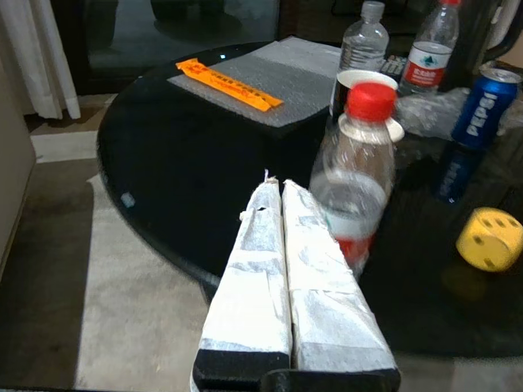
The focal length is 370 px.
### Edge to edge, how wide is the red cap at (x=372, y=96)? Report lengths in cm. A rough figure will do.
approx. 3 cm

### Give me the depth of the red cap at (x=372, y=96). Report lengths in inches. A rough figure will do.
approx. 10 in

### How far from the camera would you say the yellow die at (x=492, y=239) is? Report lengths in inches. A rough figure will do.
approx. 15 in

